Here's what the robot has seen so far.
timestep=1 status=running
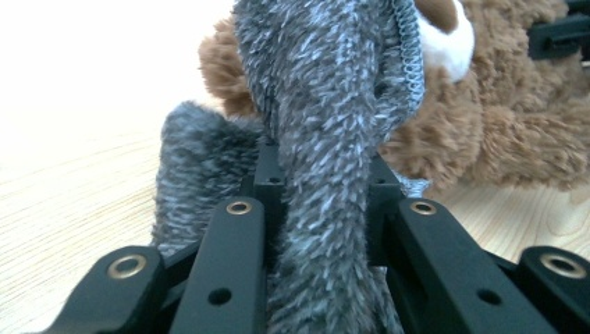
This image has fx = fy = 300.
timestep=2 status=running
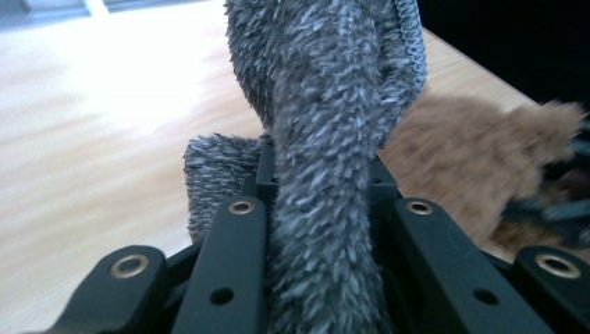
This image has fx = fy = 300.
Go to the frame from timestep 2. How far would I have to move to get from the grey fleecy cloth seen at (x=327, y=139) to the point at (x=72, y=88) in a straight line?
0.334m.
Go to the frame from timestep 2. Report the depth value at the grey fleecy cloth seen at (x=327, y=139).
0.074m.
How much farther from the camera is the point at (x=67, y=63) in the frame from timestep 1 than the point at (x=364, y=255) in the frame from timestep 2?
0.172m.
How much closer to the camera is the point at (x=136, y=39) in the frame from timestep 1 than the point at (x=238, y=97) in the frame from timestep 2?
0.069m.
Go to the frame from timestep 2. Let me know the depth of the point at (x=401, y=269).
0.070m.
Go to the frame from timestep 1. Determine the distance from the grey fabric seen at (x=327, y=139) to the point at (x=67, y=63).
0.264m.
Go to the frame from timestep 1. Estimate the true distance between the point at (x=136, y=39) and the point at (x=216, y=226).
0.268m.
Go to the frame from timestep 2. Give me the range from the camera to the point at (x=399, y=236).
0.071m.
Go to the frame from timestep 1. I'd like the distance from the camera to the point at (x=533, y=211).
0.223m.
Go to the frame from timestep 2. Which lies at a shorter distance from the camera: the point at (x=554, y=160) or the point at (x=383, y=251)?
The point at (x=383, y=251).
